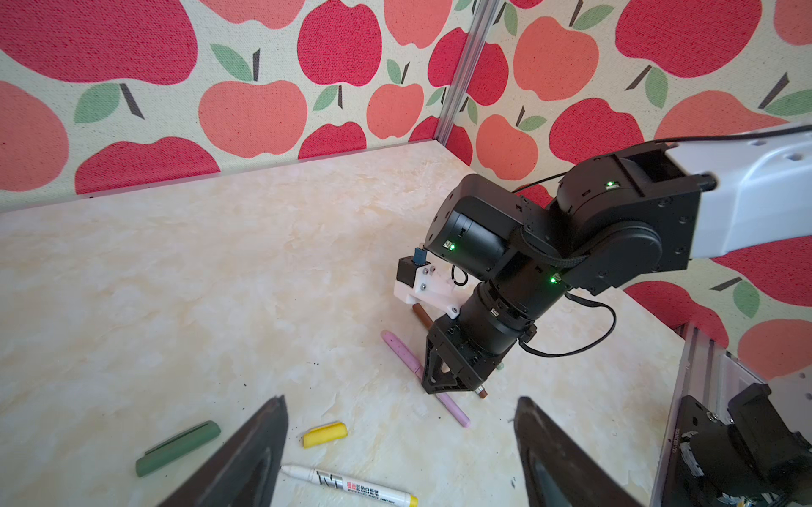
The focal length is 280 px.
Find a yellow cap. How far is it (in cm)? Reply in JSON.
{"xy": [331, 432], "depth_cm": 28.2}
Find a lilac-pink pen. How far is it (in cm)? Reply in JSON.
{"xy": [390, 339], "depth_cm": 37.4}
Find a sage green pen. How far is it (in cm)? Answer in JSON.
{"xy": [190, 439], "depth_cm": 24.9}
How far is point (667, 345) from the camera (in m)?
0.521
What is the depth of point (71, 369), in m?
0.267
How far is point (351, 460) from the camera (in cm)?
28.0
